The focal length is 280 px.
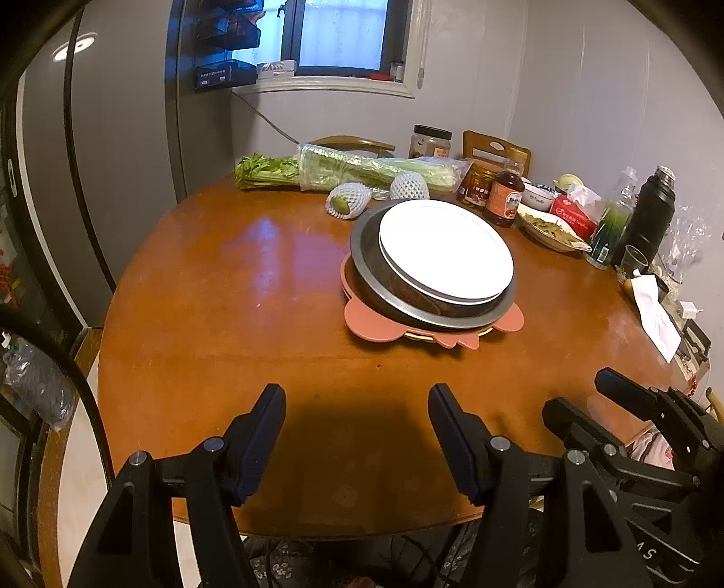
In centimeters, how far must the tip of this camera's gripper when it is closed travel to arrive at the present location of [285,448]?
7.1

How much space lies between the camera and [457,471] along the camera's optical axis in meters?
0.076

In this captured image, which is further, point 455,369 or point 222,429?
point 455,369

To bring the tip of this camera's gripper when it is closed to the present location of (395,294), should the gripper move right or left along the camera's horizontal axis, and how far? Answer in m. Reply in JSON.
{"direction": "right", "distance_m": 0.025}

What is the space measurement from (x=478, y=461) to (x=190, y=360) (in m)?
0.209

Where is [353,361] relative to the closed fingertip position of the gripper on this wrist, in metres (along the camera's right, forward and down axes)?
(-0.004, 0.079, 0.000)

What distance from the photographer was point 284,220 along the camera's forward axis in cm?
36.9

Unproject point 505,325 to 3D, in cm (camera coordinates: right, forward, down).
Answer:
(12.2, 20.8, 0.8)

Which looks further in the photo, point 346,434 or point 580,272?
point 580,272

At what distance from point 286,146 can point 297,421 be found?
1433 millimetres

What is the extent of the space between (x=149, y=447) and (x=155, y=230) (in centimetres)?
35.2

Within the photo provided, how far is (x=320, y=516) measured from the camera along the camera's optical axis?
0.417 feet

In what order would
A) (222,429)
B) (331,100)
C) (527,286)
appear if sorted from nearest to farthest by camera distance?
1. (222,429)
2. (527,286)
3. (331,100)

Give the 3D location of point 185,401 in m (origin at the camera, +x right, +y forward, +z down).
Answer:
(-0.125, 0.165, 0.062)

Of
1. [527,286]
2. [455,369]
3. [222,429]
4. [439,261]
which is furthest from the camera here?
[527,286]

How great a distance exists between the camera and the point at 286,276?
27.7cm

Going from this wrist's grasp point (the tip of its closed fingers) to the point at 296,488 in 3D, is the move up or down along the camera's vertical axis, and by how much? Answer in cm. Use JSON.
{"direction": "down", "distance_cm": 6.7}

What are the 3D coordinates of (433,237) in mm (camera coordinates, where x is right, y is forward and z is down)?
(56, 201, -60)

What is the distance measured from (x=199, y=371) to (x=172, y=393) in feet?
0.095

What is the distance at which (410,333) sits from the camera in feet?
0.640

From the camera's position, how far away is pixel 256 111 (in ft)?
3.375

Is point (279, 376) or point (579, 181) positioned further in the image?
point (579, 181)

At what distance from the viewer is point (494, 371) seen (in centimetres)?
21.5

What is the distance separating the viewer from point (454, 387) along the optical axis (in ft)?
0.658

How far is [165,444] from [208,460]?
12.3 centimetres

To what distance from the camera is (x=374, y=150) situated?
125.4 centimetres

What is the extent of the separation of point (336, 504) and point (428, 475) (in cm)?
5.9
